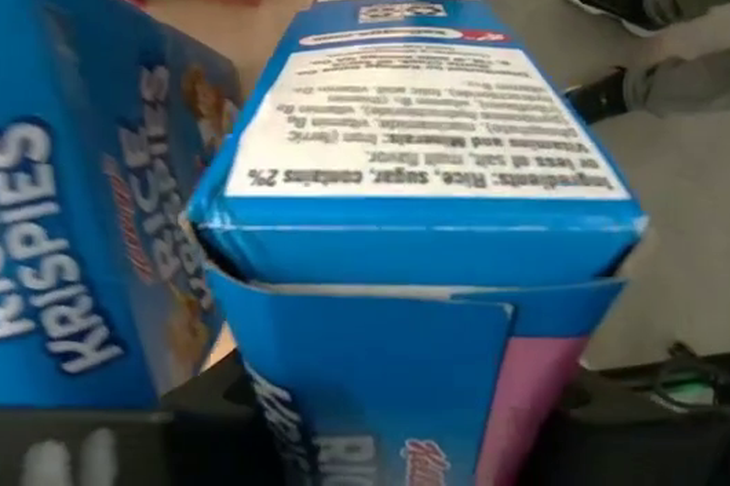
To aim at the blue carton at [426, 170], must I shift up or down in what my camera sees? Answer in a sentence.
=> To be aimed dead at the blue carton at [426, 170], I should move in my camera view up.
